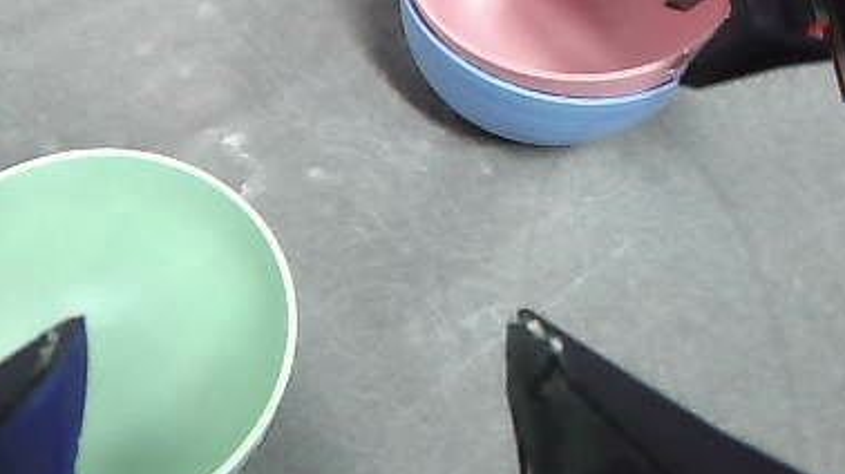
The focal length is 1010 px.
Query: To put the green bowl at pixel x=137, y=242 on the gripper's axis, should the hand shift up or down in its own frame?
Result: Down.
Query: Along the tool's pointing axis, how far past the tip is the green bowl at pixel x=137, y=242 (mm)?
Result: 266 millimetres.
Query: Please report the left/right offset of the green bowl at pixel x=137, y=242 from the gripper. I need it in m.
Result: 0.068 metres left.
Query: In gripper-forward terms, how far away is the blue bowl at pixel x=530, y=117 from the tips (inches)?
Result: 12.3 inches.
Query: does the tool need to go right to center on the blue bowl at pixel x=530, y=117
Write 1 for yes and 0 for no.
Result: 1
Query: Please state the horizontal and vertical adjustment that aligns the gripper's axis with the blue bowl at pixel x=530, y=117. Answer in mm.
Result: 102 millimetres right, 76 millimetres down.
